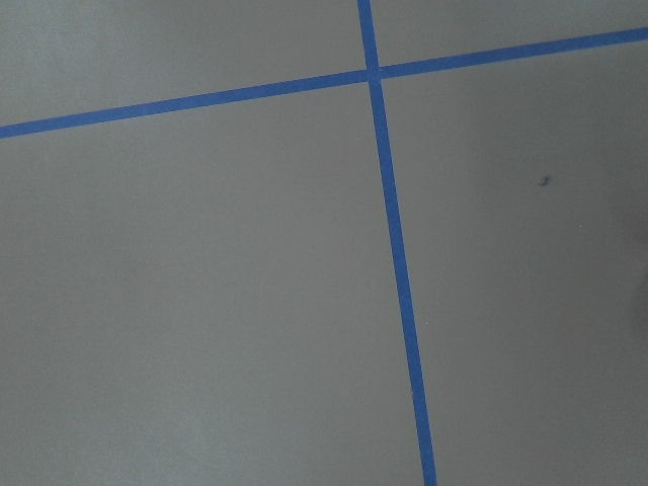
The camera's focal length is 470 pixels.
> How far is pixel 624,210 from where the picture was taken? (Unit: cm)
Roughly 38.0 cm from the viewpoint.
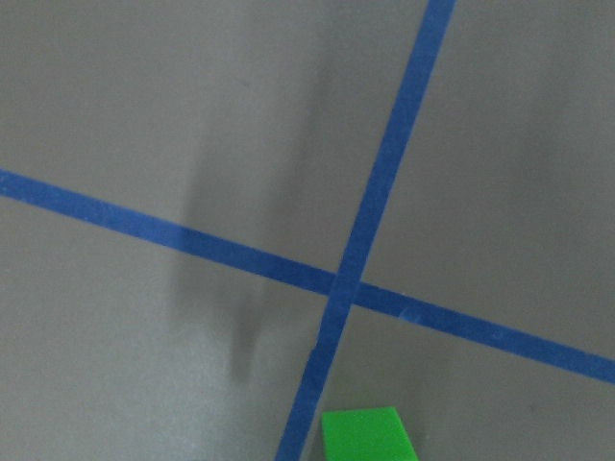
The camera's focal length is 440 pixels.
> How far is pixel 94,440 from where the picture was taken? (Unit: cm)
Roughly 18.6 cm from the viewpoint.
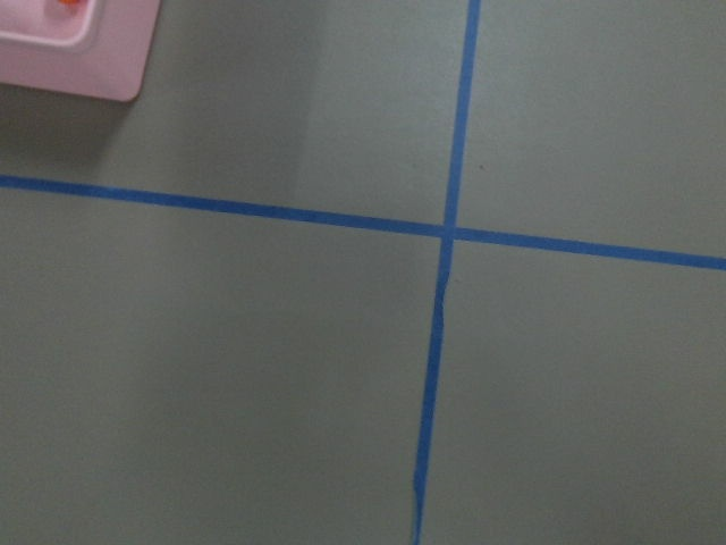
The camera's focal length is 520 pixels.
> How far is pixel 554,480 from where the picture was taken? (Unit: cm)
Roughly 39.6 cm from the viewpoint.
